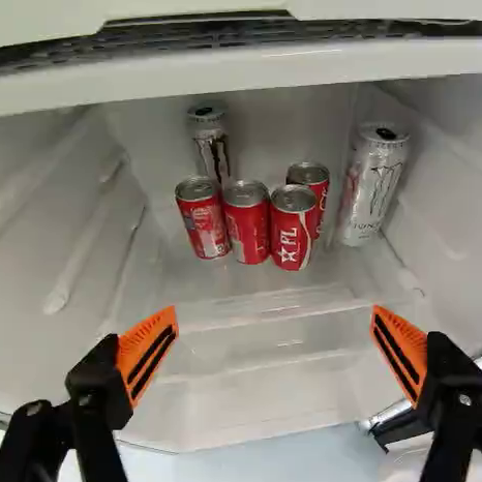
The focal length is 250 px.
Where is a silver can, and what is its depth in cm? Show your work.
Pixel: (372, 189)
Opposite edges: (356, 247), (388, 124)
Apparent size = sqrt((388 - 356)**2 + (247 - 124)**2) = 127 px
True size ~ 15.7 cm
Distance from the camera = focal length * true size / apparent size = 250 * 15.7 / 127 = 30.9 cm
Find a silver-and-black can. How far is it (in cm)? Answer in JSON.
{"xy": [209, 146], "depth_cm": 33.6}
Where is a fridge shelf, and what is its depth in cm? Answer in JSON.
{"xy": [272, 300], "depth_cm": 51.4}
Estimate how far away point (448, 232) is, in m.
0.257
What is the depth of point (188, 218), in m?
0.303
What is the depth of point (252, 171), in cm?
43.4
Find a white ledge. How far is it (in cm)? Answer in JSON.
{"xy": [242, 74], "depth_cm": 12.5}
